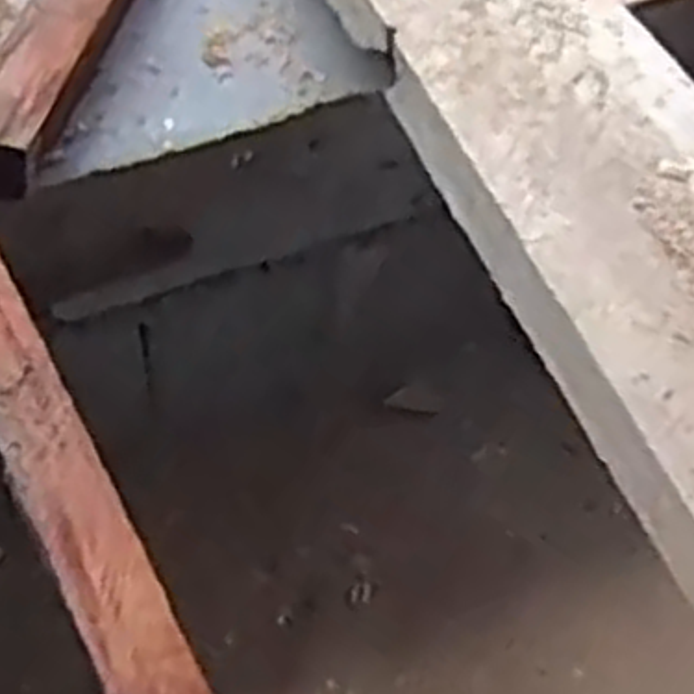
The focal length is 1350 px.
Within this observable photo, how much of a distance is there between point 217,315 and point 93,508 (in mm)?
649

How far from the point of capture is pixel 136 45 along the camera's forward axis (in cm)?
104.3

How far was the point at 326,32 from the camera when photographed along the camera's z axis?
3.413 ft

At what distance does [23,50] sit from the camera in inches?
36.11

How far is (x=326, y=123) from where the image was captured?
1.009 m

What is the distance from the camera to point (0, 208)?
91.0 centimetres

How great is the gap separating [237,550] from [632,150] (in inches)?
27.79

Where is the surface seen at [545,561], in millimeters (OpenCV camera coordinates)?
(201, 218, 1367)

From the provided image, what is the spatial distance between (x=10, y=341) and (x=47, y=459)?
88mm

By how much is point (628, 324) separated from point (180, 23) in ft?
1.734

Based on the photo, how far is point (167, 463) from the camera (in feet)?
4.427

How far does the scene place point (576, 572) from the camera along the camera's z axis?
136.6cm

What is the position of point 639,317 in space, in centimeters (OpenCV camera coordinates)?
(14.3, -1.4, 67.4)

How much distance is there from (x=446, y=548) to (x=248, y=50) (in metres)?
0.563

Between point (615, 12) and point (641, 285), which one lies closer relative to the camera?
point (641, 285)

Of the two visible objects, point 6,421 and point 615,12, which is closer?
point 6,421

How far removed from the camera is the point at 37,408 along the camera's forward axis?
759 mm

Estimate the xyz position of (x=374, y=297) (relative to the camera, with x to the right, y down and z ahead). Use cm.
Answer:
(2.7, -4.8, 134.3)

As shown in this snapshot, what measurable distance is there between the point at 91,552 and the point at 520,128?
34.1cm

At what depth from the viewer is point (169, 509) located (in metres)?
1.335
